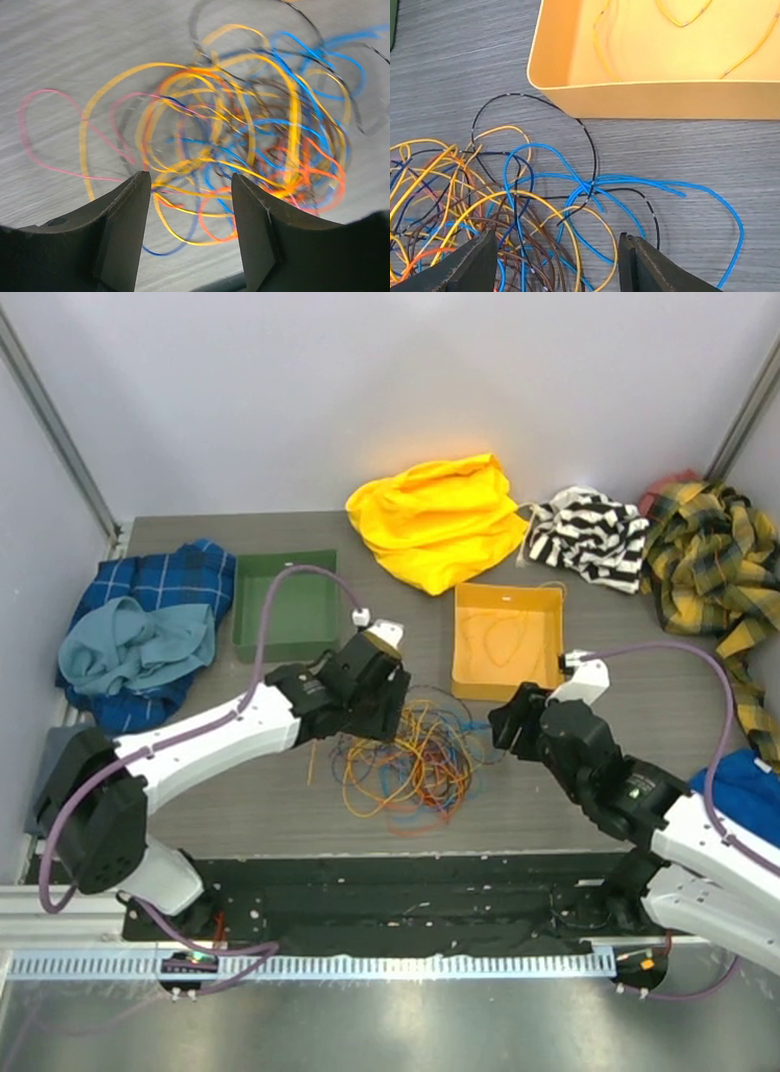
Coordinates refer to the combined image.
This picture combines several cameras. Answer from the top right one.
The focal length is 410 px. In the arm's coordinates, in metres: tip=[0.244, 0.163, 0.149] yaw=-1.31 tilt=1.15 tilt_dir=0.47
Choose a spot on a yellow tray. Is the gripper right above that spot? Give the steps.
Yellow tray: at (689, 99)
Going straight down, the gripper lands at: (647, 268)
Gap right in the picture ≈ 0.039 m
Gap up in the picture ≈ 0.095 m
Picture right, in the arm's axes = (cos(yaw), sin(yaw)) = (cos(-1.31), sin(-1.31)) = (0.258, -0.966)
Picture up, in the arm's axes = (-sin(yaw), cos(yaw)) = (0.966, 0.258)
Move = gap right × picture right + gap up × picture up = 0.039 × (0.258, -0.966) + 0.095 × (0.966, 0.258) = (0.102, -0.013) m
New position = tip + move = (0.244, 0.163) + (0.102, -0.013) = (0.346, 0.150) m
Length of the move = √(0.102² + (-0.013)²) = 0.103 m
Lined up (within 0.02 m)? 0.103 ≥ 0.02, so no
